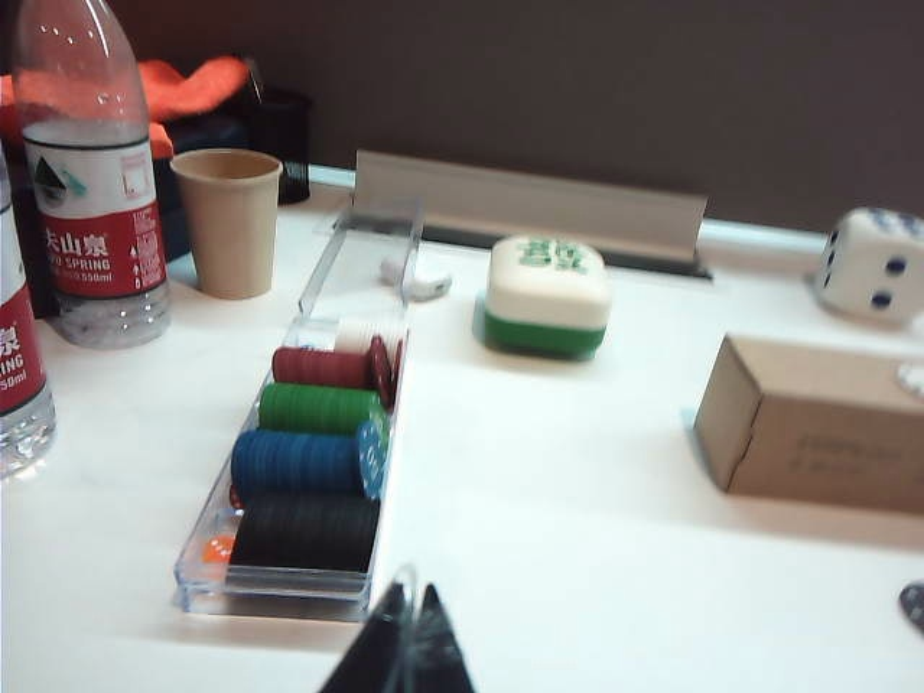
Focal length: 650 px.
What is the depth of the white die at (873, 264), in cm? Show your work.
True size: about 10.0 cm
Edge pixels: (864, 317), (884, 210)
Apparent size = sqrt((884 - 864)^2 + (317 - 210)^2) = 109 px
Depth = focal length * true size / apparent size = 650 * 10.0 / 109 = 59.6 cm
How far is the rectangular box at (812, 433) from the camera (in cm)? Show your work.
True size: about 8.4 cm
Edge pixels: (805, 500), (821, 350)
Apparent size = sqrt((821 - 805)^2 + (500 - 350)^2) = 151 px
Depth = focal length * true size / apparent size = 650 * 8.4 / 151 = 36.2 cm
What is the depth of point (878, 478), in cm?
34.6
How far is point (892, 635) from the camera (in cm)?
28.5
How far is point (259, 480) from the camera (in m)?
0.281
